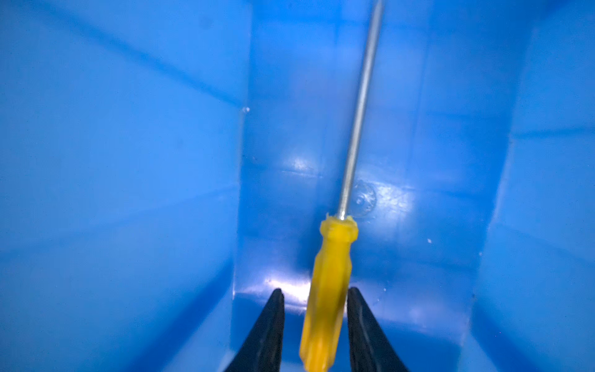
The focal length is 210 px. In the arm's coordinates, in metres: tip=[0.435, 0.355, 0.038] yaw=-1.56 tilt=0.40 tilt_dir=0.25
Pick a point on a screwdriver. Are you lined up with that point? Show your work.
Screwdriver: pixel (332, 273)
Where the gripper would land: (309, 277)
Error right in the image ≈ 0.011 m
Error up in the image ≈ 0.014 m
Image right, in the arm's axes = (cos(yaw), sin(yaw)) = (cos(-1.56), sin(-1.56)) = (0.011, -1.000)
Image up, in the arm's axes = (-sin(yaw), cos(yaw)) = (1.000, 0.011)
Move = error right * image right + error up * image up = 0.011 * (0.011, -1.000) + 0.014 * (1.000, 0.011) = (0.014, -0.011) m
New position = tip + move = (0.435, 0.355) + (0.014, -0.011) = (0.449, 0.344) m
Distance to move = sqrt(0.014^2 + (-0.011)^2) = 0.018 m
Lined up (within 0.02 m)? 0.018 < 0.02, so yes
